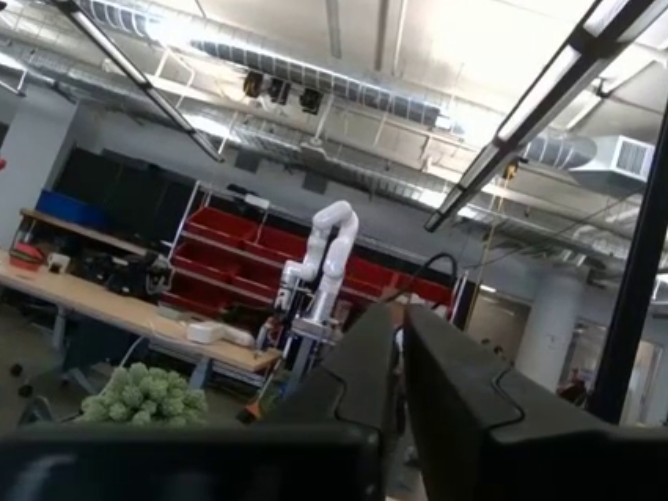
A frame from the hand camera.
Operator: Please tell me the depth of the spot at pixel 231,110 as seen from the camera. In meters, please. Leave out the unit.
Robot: 4.96
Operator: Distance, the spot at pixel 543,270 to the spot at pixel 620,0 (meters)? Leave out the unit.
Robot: 3.66
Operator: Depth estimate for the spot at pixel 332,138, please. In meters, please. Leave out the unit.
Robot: 4.85
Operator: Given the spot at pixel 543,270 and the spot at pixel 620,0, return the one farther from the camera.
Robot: spot at pixel 543,270
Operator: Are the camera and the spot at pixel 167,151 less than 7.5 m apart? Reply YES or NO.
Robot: YES
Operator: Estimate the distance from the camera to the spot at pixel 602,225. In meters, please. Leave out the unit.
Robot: 4.72
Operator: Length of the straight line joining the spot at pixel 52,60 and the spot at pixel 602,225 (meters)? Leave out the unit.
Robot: 5.62
